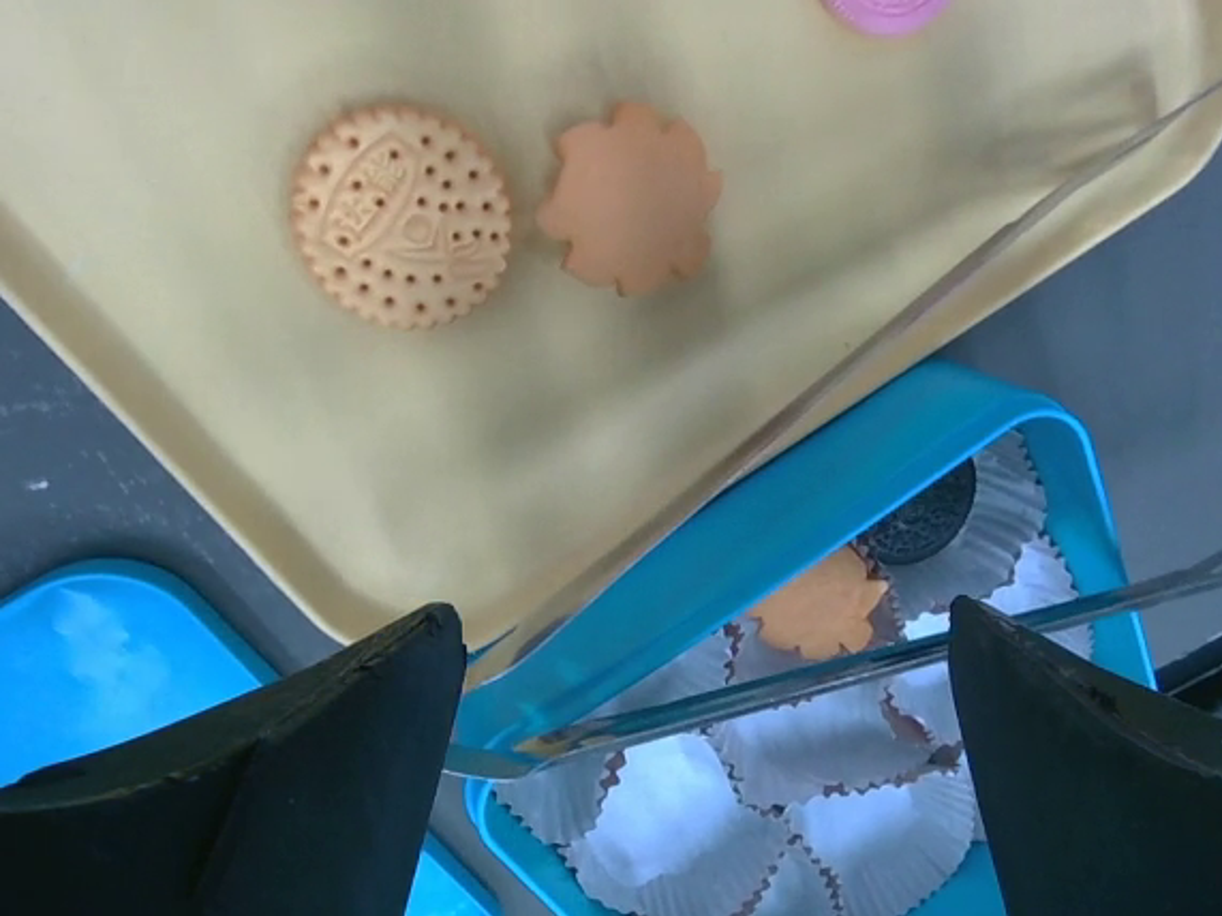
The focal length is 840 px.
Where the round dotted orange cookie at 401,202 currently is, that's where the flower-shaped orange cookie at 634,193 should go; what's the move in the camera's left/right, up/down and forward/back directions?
left by 5.1 cm, down by 0.7 cm and back by 1.3 cm
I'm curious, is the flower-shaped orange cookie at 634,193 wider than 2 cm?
yes
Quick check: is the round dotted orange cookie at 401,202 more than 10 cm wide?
no
